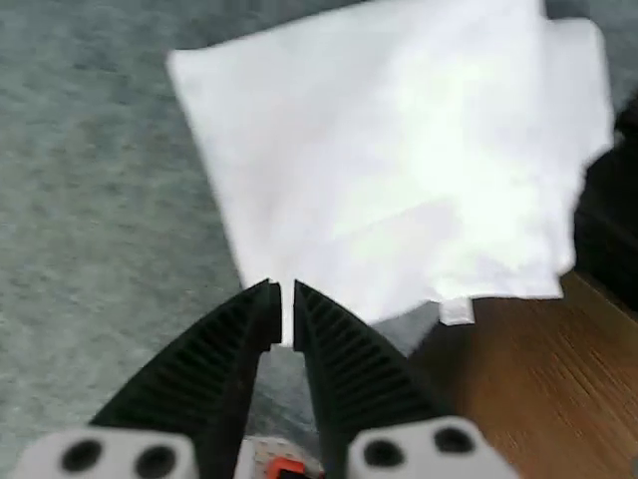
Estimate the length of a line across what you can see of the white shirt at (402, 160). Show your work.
True size ≈ 18.5 cm
Edges: (213, 194), (612, 123)
Size in pixels = √((612 − 213)² + (194 − 123)²) = 405 px
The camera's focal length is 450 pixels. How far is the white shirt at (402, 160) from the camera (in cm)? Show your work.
Depth = focal length × true size / size in pixels = 450 × 18.5 / 405 = 20.6 cm
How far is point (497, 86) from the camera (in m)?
0.193
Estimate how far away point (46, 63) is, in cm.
20.2
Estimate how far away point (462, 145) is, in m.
0.202
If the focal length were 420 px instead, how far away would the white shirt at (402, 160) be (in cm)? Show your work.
Depth = focal length × true size / size in pixels = 420 × 18.5 / 405 = 19.2 cm
